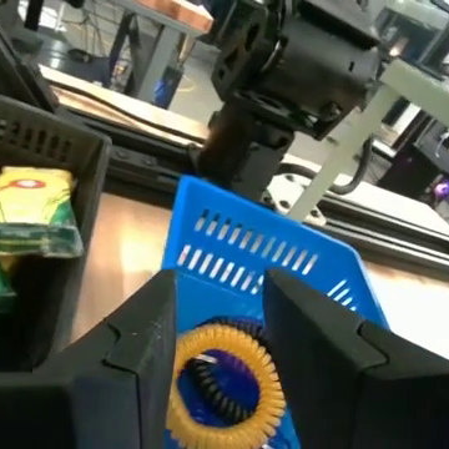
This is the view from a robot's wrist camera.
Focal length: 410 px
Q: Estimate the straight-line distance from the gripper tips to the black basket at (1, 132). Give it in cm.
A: About 16.5 centimeters.
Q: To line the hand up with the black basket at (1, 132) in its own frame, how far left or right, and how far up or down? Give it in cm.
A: The gripper should go 11.0 centimeters left and 2.5 centimeters up.
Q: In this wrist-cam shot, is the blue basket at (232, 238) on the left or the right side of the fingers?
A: It's right for the blue basket at (232, 238).
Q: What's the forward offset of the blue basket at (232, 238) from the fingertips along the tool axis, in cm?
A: 11.6 centimeters or so.
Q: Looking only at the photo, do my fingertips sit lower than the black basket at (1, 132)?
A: Yes.
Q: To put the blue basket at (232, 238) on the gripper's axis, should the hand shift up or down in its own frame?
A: For pointing at the blue basket at (232, 238), the required vertical shift in the gripper's own frame is down.
